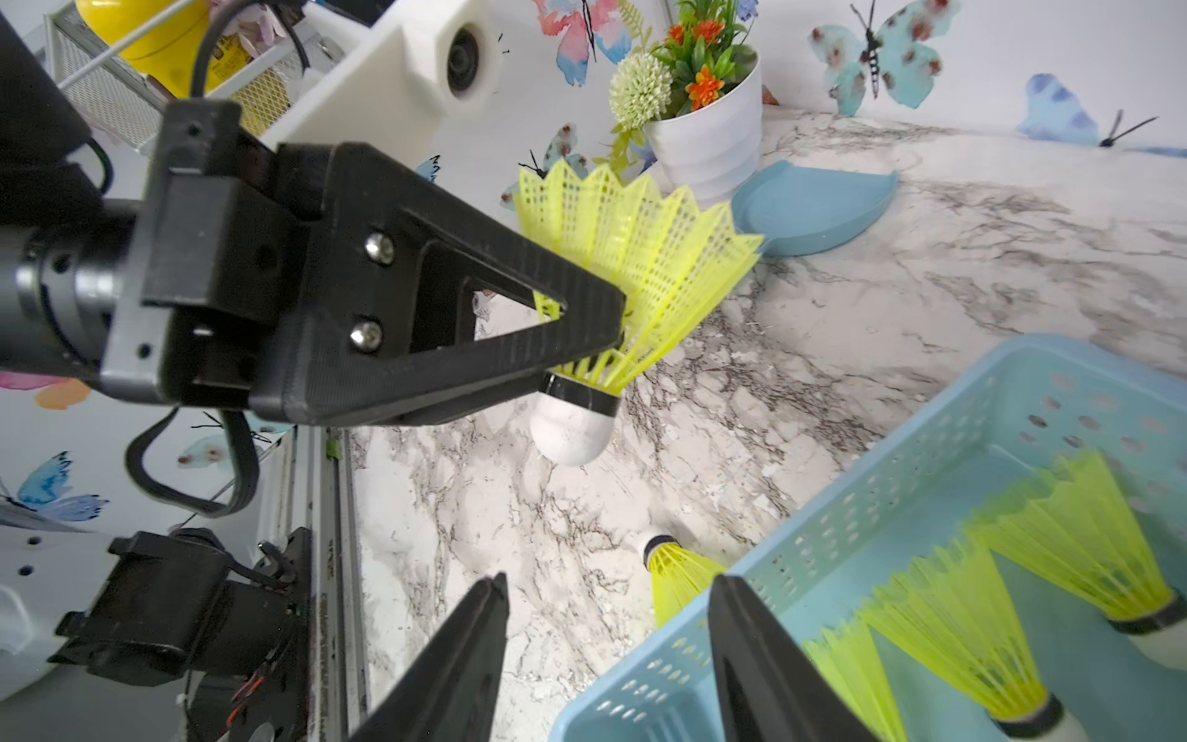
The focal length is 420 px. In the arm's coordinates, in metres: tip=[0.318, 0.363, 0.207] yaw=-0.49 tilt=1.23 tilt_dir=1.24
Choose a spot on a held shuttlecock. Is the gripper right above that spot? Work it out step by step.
Held shuttlecock: pixel (637, 257)
Going straight down, the gripper lands at: (740, 705)
Gap right in the picture ≈ 0.024 m (as if seen from straight overhead; perspective puts the point's pixel left of the landing spot)
Gap up in the picture ≈ 0.076 m
Picture right, in the arm's axes = (cos(yaw), sin(yaw)) = (cos(-0.49), sin(-0.49)) = (0.882, -0.471)
Picture up, in the arm's axes = (-sin(yaw), cos(yaw)) = (0.471, 0.882)
Move = gap right * picture right + gap up * picture up = 0.024 * (0.882, -0.471) + 0.076 * (0.471, 0.882) = (0.057, 0.056) m
Goal = tip + move = (0.318, 0.363) + (0.057, 0.056) = (0.375, 0.419) m
Distance to move = sqrt(0.057^2 + 0.056^2) = 0.080 m
Lined up (within 0.02 m)? 0.080 >= 0.02, so no
